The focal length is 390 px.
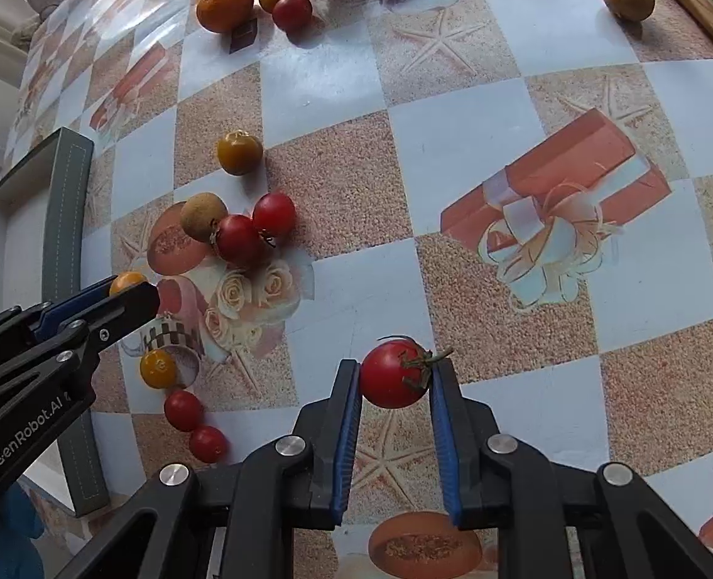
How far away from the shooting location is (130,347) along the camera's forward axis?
0.692ft

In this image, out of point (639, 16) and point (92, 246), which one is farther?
point (92, 246)

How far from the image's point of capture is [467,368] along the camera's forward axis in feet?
0.485

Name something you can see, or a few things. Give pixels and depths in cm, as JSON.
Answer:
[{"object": "bench", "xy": [340, 73], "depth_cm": 17.4}, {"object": "red tomato", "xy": [394, 372], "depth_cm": 10.6}]

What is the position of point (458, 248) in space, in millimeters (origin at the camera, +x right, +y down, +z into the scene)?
(41, -16, 151)

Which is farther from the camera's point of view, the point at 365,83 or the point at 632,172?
the point at 365,83

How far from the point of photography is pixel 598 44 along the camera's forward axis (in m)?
0.132

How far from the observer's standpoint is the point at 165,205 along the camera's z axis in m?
0.206

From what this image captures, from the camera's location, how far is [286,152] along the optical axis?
0.181 m

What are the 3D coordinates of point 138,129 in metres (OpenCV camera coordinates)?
(-0.156, -0.109, 0.224)

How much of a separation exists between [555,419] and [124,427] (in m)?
0.251

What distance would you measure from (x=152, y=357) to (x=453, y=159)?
18.0cm

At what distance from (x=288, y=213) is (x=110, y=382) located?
176 mm

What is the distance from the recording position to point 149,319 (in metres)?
0.164

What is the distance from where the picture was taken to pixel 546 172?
140mm

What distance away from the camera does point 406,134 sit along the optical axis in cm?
16.1

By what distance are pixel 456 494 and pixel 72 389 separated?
0.375 feet
